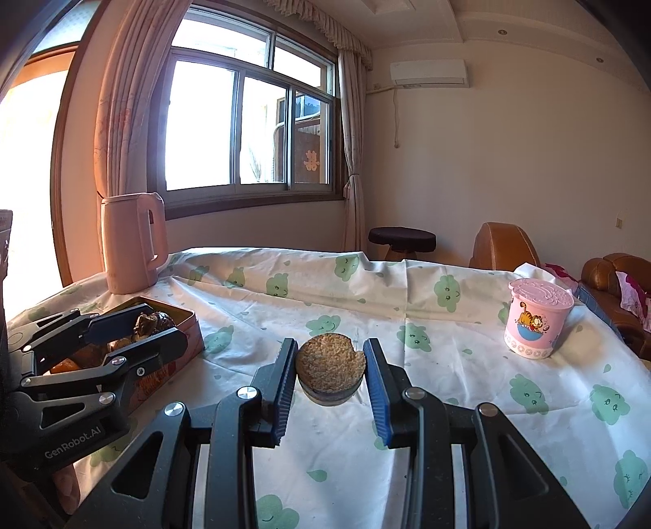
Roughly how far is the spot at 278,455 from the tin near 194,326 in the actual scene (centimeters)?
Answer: approx. 18.1 centimeters
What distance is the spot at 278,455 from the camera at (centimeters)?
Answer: approx. 15.2 centimeters
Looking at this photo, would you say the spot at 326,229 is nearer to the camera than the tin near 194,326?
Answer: no
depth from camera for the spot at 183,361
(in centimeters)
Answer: approx. 24.0 centimeters
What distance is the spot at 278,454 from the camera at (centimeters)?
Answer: approx. 15.3 centimeters
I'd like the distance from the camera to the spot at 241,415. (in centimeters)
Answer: approx. 6.6 centimeters
